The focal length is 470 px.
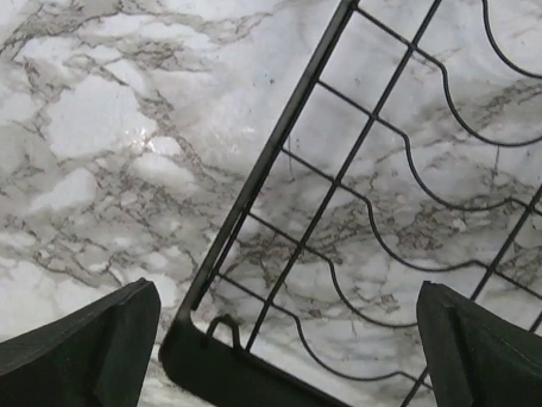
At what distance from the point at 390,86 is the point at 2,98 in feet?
0.66

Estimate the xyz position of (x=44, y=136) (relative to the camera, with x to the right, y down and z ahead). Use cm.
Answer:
(-12.0, -3.5, 26.0)

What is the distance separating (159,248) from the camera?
26.4cm

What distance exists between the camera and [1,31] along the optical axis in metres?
0.25

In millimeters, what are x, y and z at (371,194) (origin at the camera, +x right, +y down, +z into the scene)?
(54, -5, 248)

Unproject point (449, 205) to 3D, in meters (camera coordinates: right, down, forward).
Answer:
(0.096, 0.001, 0.245)

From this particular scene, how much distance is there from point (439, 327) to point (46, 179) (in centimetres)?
22.4

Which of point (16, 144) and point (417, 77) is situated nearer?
point (417, 77)

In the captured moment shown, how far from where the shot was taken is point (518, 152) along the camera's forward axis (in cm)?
23.7

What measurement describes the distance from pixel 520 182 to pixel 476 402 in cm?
17.7

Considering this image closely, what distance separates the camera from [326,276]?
10.13 inches

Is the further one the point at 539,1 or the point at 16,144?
the point at 16,144

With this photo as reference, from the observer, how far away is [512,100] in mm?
234

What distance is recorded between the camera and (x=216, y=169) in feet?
0.83

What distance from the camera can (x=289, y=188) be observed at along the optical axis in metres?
0.25

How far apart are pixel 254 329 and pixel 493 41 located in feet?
0.65

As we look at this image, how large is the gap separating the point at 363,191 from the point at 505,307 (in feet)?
0.35

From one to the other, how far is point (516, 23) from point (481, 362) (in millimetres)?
199

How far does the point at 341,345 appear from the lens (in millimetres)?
263

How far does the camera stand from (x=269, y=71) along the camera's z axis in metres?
0.24

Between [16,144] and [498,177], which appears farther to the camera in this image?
[16,144]
